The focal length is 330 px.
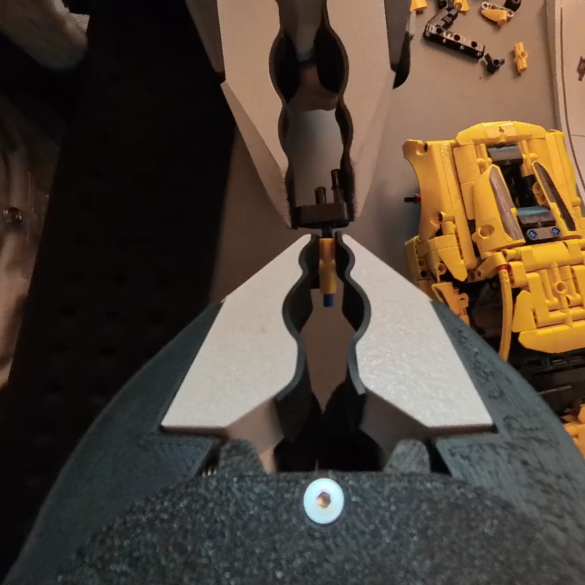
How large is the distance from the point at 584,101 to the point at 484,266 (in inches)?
8.55

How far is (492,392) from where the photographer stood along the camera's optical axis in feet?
0.22

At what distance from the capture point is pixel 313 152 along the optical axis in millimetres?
246

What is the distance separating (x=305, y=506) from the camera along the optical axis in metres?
0.05

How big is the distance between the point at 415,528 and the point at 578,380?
0.22 meters

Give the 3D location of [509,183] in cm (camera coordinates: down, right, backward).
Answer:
(-7.5, 14.9, -20.5)

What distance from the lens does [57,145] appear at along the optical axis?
0.25 metres

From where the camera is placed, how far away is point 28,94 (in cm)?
24.8

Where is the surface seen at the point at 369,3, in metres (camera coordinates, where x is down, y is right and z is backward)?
(-0.122, 0.033, -0.129)

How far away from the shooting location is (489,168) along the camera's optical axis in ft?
0.62

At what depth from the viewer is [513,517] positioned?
46 millimetres

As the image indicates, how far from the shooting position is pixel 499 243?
18.0cm

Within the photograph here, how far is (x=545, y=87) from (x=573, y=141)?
55 millimetres

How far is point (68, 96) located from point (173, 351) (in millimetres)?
249

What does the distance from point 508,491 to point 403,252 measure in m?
0.21

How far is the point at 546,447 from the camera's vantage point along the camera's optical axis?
2.24 inches

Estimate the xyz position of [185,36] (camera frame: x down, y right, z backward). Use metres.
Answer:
(-0.180, -0.072, -0.231)
